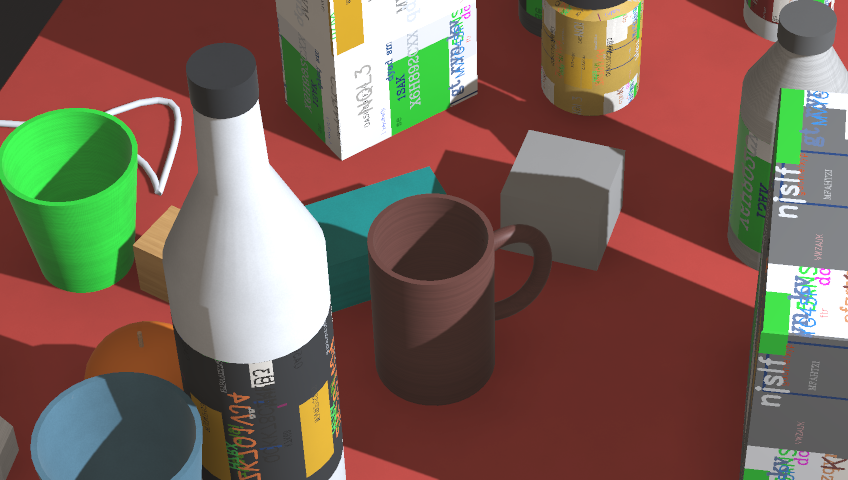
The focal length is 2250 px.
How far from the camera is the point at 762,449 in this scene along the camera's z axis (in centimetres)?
105.0

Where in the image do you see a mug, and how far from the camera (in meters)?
(446, 316), 1.164 meters

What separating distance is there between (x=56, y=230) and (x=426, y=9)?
253 mm

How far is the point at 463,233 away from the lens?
120.1cm

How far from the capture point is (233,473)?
3.628 feet

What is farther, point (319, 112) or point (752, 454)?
point (319, 112)

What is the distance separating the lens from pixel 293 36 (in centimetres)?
132.6

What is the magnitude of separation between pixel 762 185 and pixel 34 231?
0.402 metres

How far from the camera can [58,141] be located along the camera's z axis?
127.4 cm

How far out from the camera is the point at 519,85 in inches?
54.74

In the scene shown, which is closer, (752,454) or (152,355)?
(752,454)

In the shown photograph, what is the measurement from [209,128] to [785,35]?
13.88 inches

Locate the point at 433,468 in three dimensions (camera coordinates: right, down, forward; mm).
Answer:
(5, 121, 1186)

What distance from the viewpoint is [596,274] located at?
50.34 inches

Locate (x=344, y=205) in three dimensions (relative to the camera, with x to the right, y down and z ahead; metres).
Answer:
(-0.045, -0.020, 1.269)

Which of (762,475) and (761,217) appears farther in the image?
(761,217)

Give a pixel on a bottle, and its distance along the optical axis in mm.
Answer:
(250,294), 1013 mm

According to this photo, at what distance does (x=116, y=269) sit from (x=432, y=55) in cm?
22.9

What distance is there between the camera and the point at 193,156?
1.355 meters
